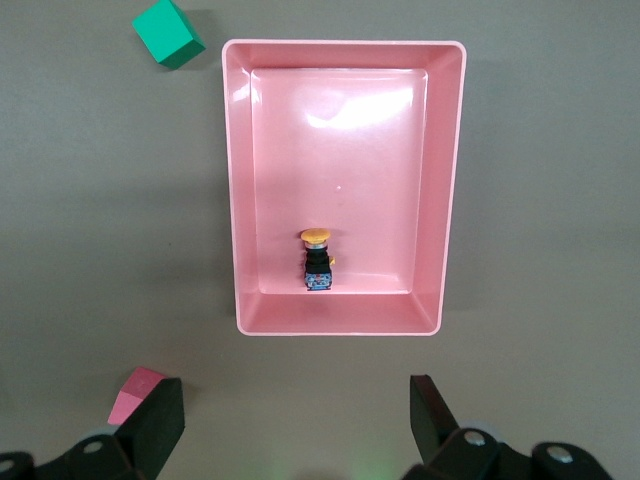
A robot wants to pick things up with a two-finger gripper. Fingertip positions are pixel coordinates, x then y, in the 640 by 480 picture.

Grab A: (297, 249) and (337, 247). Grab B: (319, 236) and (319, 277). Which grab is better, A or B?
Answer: A

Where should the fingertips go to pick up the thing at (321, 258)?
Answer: [[298, 258], [341, 256]]

